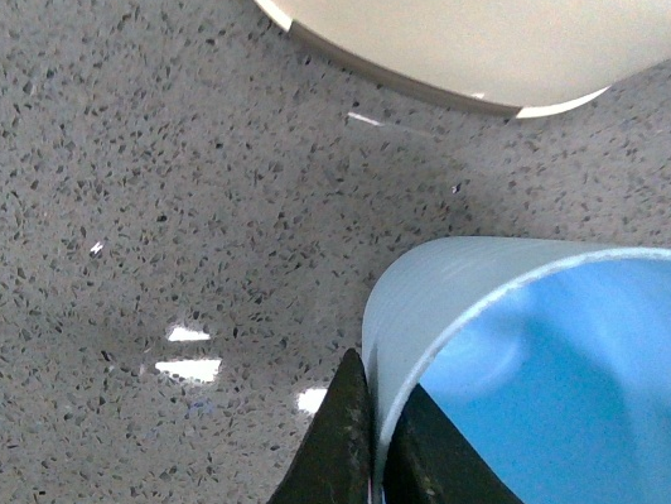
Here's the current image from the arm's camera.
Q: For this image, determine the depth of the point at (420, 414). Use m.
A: approximately 0.079 m
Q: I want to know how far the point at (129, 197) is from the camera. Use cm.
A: approximately 15.3 cm
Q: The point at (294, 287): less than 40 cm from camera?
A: yes
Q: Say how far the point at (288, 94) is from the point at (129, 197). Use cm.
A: approximately 5.9 cm
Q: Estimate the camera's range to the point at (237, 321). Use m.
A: approximately 0.159 m
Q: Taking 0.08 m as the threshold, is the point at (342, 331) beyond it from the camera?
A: yes
